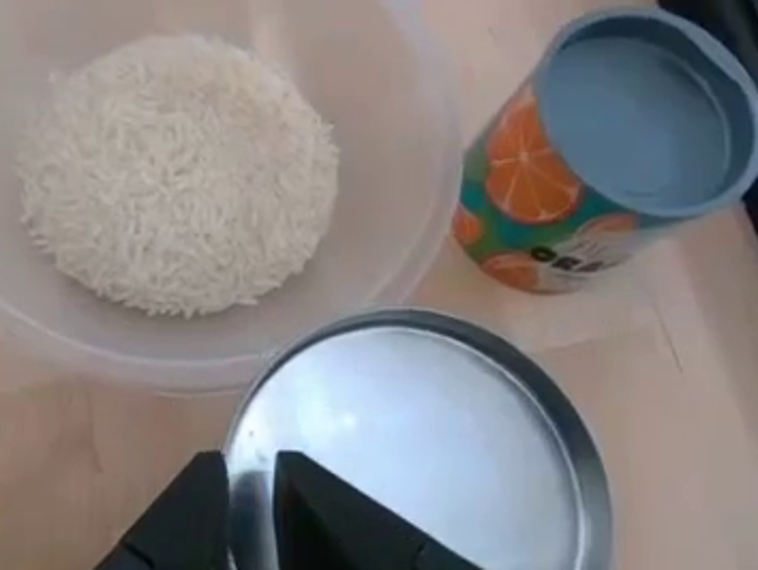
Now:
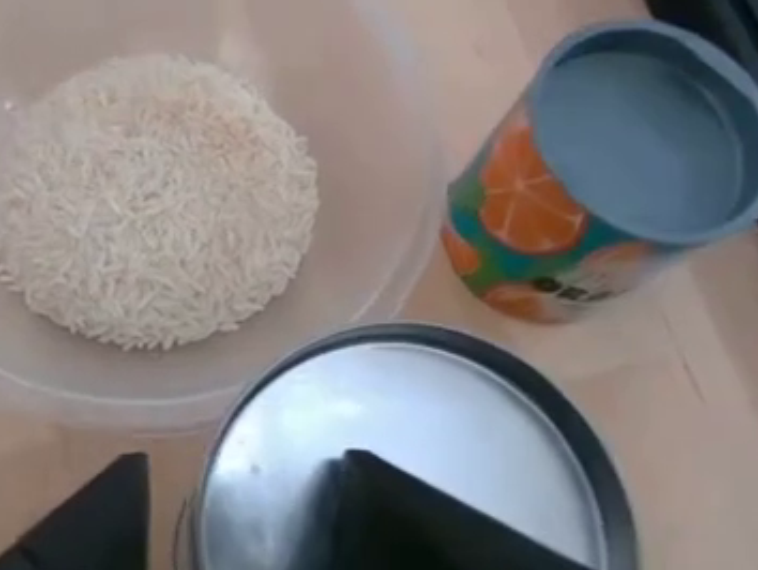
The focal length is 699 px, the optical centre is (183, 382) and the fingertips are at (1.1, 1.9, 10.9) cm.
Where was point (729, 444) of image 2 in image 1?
[702, 412]
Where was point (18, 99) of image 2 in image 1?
[59, 71]
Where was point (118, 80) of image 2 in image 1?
[155, 58]
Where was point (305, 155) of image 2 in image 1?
[329, 142]
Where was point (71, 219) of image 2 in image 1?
[104, 188]
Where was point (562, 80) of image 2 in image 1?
[567, 62]
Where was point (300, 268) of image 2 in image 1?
[318, 250]
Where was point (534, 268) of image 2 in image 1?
[532, 238]
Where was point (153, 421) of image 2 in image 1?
[176, 381]
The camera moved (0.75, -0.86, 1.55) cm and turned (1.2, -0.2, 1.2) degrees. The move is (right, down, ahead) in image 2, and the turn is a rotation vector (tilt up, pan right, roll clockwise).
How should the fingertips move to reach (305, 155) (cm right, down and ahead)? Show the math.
In image 1: (329, 142)
Lens distortion: small, but the shift is too small to rely on once the turn is undone
Depth by eye ~ 21.4 cm
Right of the camera = (x - centre x) * depth / focal length = (305 - 183) * 21.4 / 699 = 3.7 cm
Down from the camera = (y - centre y) * depth / focal length = (155 - 382) * 21.4 / 699 = -6.9 cm
Offset = (right, down, depth) - fingertips = (3.7, -6.9, 21.4) - (1.1, 1.9, 10.9) = (2.6, -8.8, 10.5) cm
Between the fingers? no
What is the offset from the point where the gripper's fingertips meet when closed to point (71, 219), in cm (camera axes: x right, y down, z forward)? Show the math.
In image 1: (104, 188)
Lens distortion: small
With the camera's turn undone = (104, 188) rotated by (-1.2, 0.2, -1.2) degrees = (103, 205)
Shift in x = 103 - 71 = 32 px
Pixels from centre = 103 - 183 = -80 px
Depth = (focal length * move right - pixels from centre * move ahead) / shift = (699 * 0.75 - (-80) * 1.55) / 32 = (524.25 - (-124)) / 32 = 648.25 / 32 = 20.3 cm
Right of the camera = (x - centre x) * depth / focal length = (71 - 183) * 20.3 / 699 = -3.3 cm
Down from the camera = (y - centre y) * depth / focal length = (219 - 382) * 20.3 / 699 = -4.7 cm
Offset = (right, down, depth) - fingertips = (-3.3, -4.7, 20.3) - (1.1, 1.9, 10.9) = (-4.4, -6.6, 9.4) cm
Between the fingers? no
